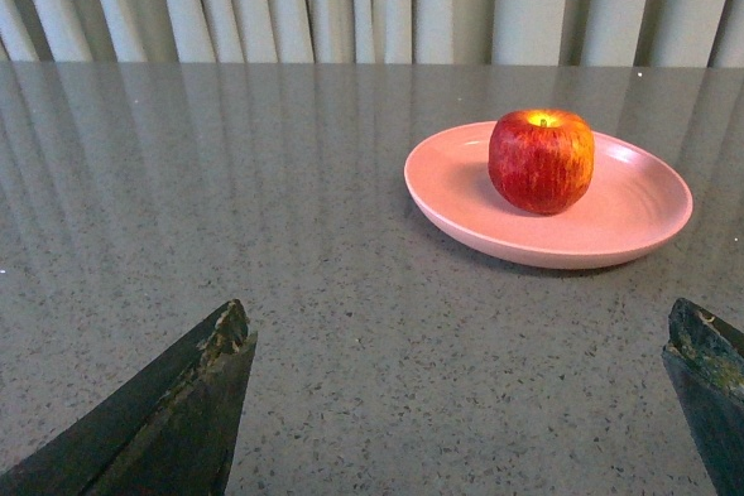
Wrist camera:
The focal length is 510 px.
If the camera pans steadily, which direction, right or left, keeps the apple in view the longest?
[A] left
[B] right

[B] right

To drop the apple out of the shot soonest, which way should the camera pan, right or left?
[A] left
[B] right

[A] left

